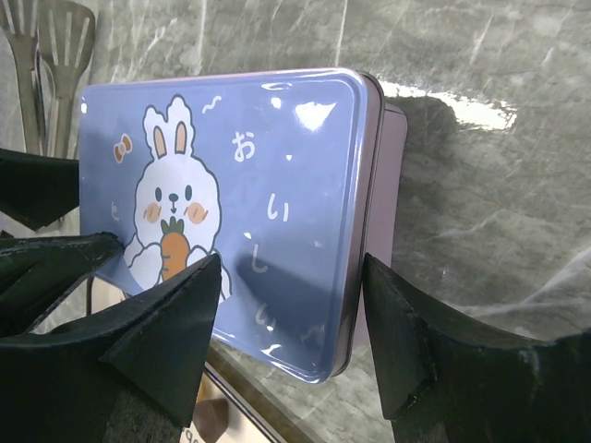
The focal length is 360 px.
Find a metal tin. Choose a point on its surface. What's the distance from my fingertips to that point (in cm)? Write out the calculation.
Where the fingertips would meet: at (289, 264), depth ≈ 14.9 cm
Metal tin: at (251, 168), depth ≈ 13.9 cm
Forward = object depth − fingertip depth = 13.9 − 14.9 = -1.0 cm
Right of the fingertips ≈ -1.4 cm
Down from the fingertips ≈ -3.8 cm
Distance = √(forward² + right² + down²) = √((-1.0)² + (-1.4)² + (-3.8)²) = 4.2 cm
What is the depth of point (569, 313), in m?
0.135
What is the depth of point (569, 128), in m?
0.127
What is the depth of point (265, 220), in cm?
13.8
